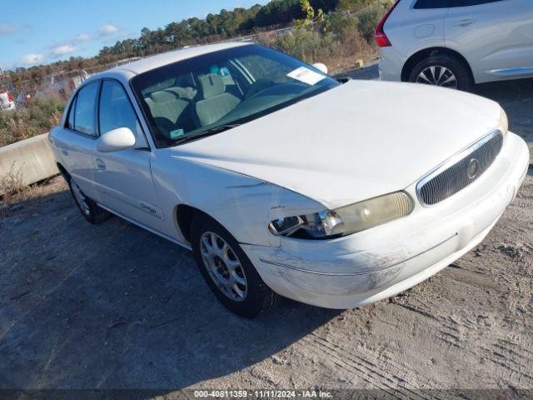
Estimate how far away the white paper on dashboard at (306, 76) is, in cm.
407.0
